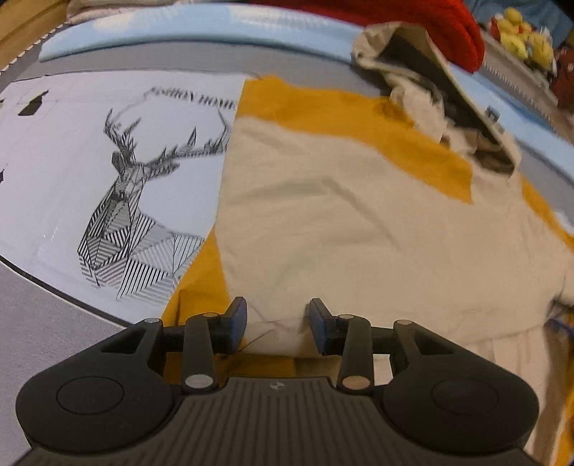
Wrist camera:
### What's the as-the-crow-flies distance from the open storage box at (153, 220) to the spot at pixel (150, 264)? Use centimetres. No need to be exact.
not found

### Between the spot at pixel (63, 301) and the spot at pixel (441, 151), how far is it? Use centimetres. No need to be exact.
40

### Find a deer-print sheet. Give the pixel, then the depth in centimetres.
(118, 186), 22 centimeters

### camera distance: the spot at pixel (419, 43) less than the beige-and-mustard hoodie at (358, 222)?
no

